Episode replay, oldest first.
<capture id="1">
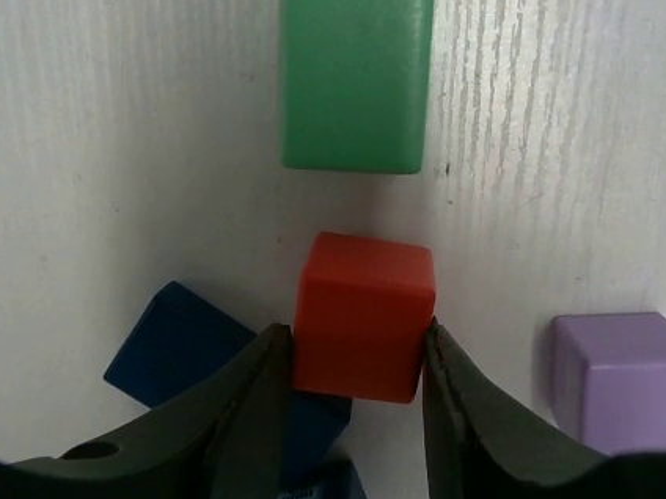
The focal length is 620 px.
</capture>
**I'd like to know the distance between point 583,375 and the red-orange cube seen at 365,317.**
About 53 millimeters.

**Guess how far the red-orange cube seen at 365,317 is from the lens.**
About 136 millimeters.

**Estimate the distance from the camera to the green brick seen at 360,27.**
About 121 millimeters.

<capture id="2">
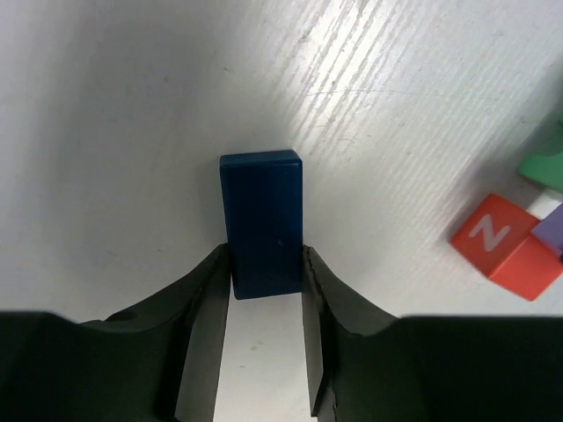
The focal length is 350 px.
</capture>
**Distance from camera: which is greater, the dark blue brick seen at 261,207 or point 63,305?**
Point 63,305.

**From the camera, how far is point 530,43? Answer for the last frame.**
About 127 millimeters.

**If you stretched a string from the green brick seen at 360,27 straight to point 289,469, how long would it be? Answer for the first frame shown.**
About 113 millimeters.

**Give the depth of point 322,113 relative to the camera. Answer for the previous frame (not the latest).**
About 126 millimeters.

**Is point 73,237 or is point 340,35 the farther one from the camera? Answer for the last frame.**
Point 73,237.

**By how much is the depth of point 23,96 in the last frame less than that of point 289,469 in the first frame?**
47 millimeters.

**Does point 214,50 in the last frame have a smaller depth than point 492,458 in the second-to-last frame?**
Nope.

